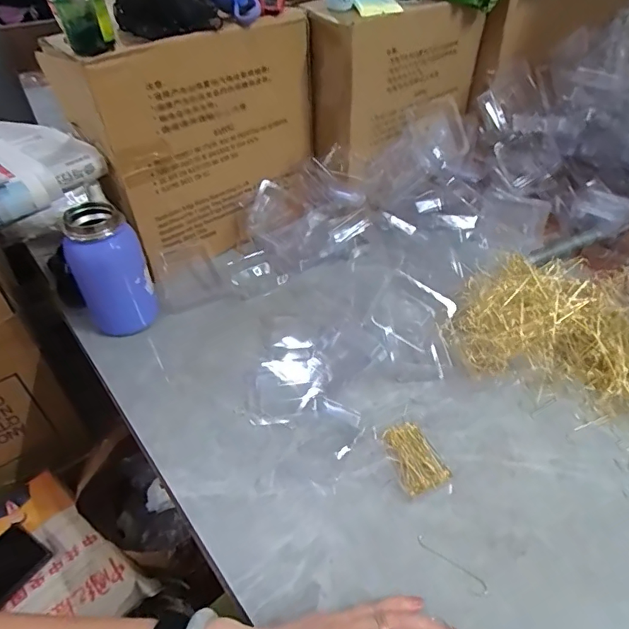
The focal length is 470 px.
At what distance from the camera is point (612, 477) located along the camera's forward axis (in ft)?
1.415

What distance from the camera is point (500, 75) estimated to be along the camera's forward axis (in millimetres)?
752

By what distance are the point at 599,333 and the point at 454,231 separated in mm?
249

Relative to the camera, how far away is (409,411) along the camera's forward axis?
1.595 ft

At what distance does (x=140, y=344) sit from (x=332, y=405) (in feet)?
0.798

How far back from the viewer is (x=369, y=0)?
608mm

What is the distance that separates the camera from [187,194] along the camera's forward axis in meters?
0.615

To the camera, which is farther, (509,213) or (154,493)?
(154,493)

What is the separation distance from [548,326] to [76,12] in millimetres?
566

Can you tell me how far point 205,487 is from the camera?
436 millimetres

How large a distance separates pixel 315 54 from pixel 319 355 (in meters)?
0.396

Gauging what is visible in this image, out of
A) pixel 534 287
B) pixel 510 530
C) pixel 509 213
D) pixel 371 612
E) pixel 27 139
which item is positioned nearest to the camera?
pixel 371 612

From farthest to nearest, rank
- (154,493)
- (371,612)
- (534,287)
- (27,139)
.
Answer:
(154,493) → (27,139) → (534,287) → (371,612)

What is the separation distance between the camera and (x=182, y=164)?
0.589 m

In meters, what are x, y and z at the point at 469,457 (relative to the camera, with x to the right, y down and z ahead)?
(0.150, 0.138, 0.450)

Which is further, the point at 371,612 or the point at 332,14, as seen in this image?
the point at 332,14

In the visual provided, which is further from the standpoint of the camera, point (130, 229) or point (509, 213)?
point (509, 213)

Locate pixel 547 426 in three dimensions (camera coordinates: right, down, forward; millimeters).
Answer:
(237, 114, 470)

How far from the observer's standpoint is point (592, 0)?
79.5 centimetres

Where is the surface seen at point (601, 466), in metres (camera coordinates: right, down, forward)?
(0.275, 0.146, 0.439)

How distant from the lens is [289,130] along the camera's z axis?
26.37 inches

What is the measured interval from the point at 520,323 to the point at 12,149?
1.993 ft

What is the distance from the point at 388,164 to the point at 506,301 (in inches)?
11.63
